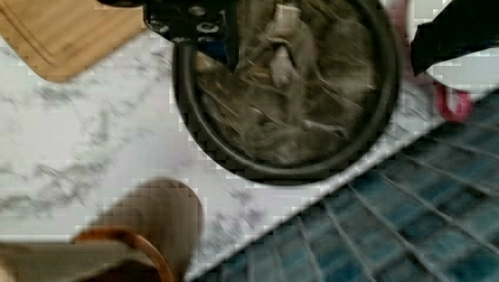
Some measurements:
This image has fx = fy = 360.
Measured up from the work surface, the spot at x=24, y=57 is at 1.7 cm.
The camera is 38.5 cm above the work surface.
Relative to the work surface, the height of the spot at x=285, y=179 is 14.3 cm.
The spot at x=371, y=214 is 7.5 cm above the work surface.
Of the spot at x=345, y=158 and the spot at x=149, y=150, the spot at x=149, y=150 is lower.
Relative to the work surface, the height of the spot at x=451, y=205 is 12.5 cm.
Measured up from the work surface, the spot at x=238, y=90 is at 14.4 cm.
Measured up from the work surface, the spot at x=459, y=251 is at 17.4 cm.
